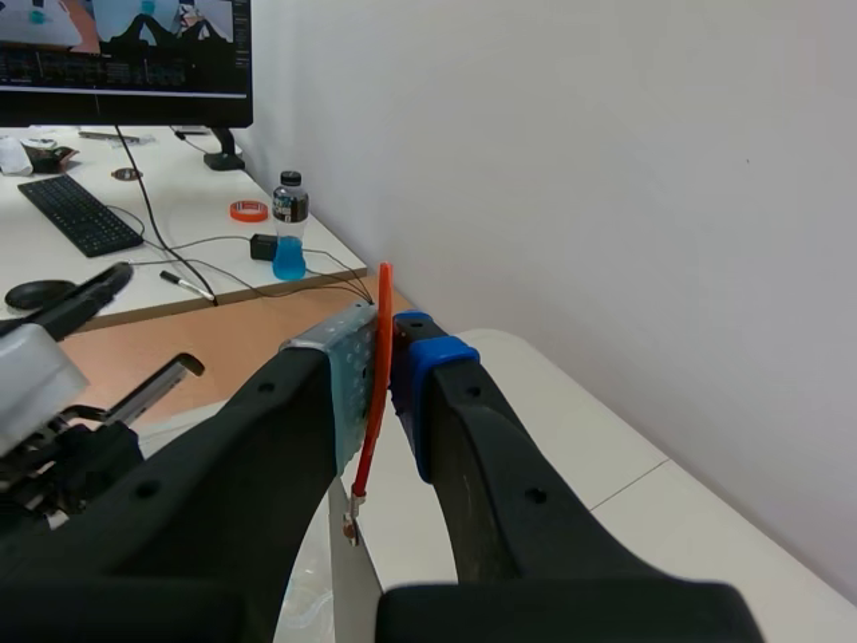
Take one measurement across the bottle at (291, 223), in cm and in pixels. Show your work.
Actual span ≈ 22.4 cm
Edge pixels: (291, 172), (291, 279)
Span in pixels = 279 − 172 = 107 px
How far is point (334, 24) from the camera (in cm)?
110.4
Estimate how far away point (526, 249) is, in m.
0.826
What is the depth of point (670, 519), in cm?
49.9
